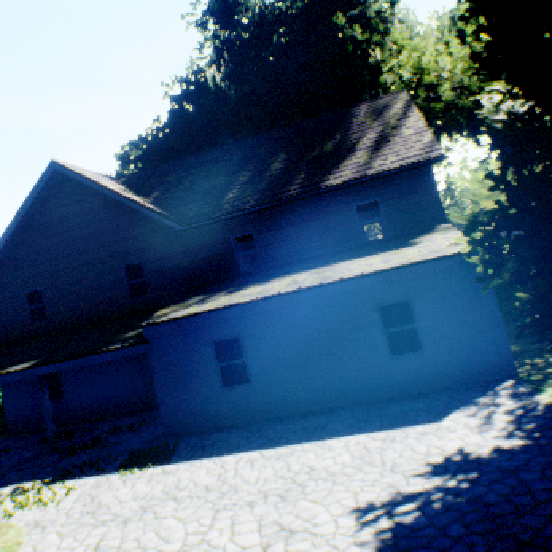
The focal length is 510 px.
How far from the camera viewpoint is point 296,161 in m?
21.8

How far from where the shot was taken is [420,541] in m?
7.06

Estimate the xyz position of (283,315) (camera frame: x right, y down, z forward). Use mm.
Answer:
(199, 1106, 15114)

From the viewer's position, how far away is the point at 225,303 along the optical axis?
1566 centimetres

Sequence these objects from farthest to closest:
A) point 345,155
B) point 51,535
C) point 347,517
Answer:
point 345,155, point 51,535, point 347,517

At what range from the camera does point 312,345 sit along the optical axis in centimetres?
1498

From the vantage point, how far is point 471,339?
1414 centimetres

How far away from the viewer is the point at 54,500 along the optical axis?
39.5 feet

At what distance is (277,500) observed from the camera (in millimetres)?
9338

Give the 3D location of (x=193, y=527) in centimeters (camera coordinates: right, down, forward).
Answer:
(-144, 425, 898)

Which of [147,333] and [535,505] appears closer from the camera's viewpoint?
[535,505]

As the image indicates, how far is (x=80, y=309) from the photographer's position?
72.0 feet

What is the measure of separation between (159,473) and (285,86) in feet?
78.0

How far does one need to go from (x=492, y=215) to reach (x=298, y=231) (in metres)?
10.9

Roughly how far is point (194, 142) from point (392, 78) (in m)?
16.2

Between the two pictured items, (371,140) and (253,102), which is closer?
(371,140)

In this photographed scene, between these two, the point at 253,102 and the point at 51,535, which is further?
the point at 253,102

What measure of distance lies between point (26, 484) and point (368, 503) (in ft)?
33.2

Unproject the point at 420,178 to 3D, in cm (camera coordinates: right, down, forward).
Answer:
(534, -369, 1906)

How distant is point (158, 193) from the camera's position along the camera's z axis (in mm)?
23855

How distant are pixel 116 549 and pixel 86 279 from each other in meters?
14.9

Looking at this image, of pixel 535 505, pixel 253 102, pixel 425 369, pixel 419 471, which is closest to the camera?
pixel 535 505

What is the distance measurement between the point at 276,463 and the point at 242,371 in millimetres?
4798
